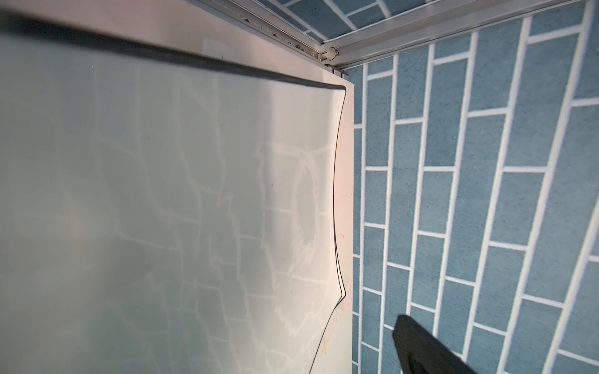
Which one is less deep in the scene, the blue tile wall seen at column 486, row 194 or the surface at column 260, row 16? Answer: The surface at column 260, row 16, I think.
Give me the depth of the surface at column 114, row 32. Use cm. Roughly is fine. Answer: Maybe 8 centimetres.
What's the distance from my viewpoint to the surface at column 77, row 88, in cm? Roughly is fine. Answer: The depth is 8 centimetres.
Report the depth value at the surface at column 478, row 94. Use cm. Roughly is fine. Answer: Around 25 centimetres.
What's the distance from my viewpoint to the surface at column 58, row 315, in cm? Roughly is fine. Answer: It's about 8 centimetres away.
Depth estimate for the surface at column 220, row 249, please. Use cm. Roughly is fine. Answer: It's roughly 14 centimetres from the lens.
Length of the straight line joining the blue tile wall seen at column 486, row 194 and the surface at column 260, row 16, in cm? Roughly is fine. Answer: Somewhere around 33 centimetres.
